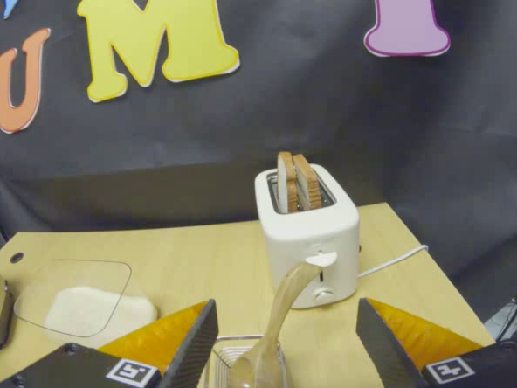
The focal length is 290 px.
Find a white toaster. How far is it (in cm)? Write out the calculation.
Location: (310, 245)
Opposite edges: (265, 240), (359, 221)
Size in pixels = √((359 − 265)² + (240 − 221)²) = 96 px
Physical size ≈ 10.9 cm
Distance = focal length × physical size ÷ size in pixels = 290 × 10.9 ÷ 96 = 32.9 cm
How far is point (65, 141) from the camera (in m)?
0.536
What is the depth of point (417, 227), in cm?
56.8
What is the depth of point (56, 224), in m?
0.684
